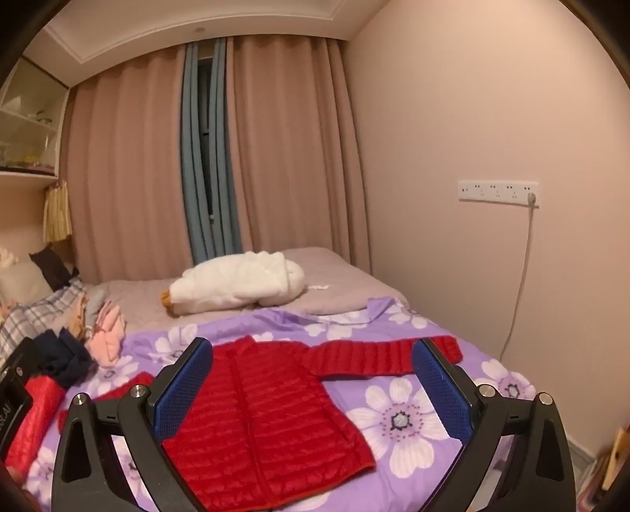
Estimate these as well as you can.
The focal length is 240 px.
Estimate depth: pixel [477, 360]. Somewhere near 479 millimetres.
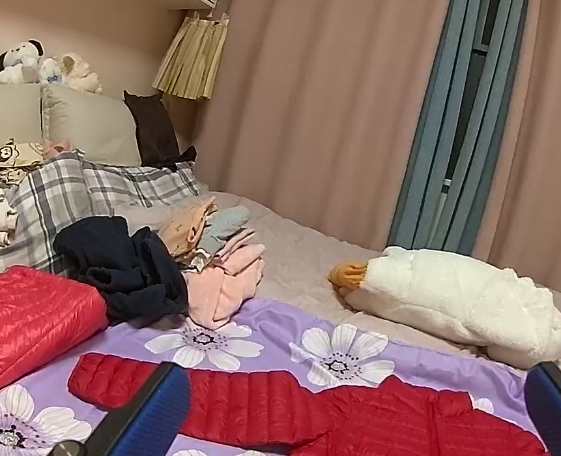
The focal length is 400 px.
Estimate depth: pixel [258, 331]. Somewhere near 873 millimetres.
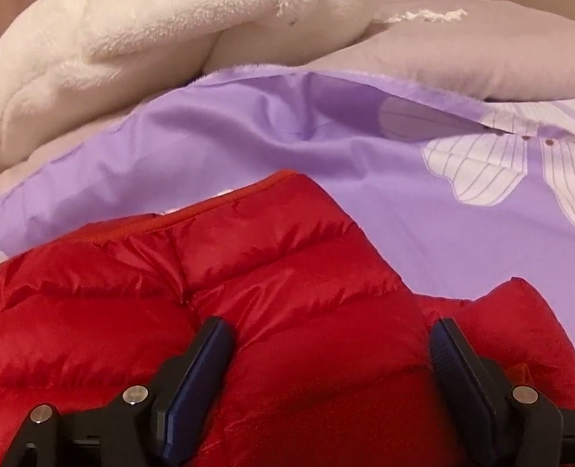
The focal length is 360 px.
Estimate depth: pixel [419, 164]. Somewhere near 200 millimetres.
